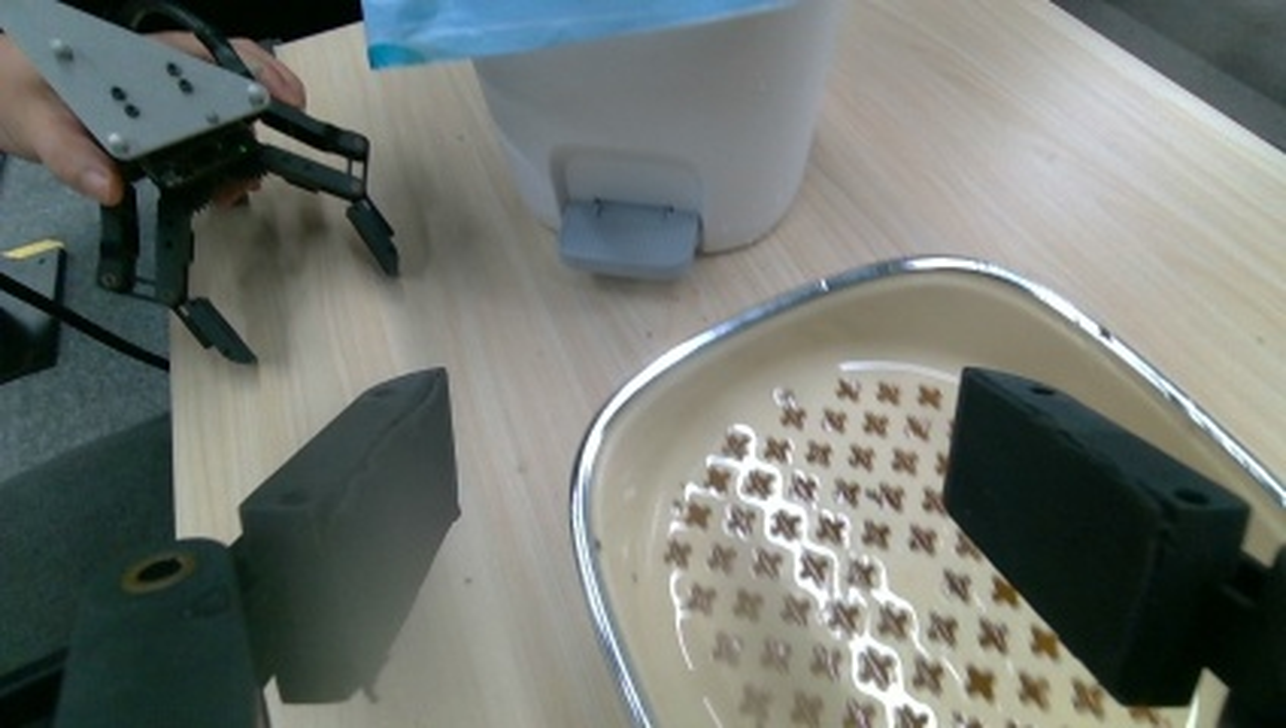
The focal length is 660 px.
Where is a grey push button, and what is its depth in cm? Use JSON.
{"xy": [632, 241], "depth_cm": 32.3}
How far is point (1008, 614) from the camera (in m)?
0.153
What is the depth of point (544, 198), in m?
0.342
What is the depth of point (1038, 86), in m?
0.411
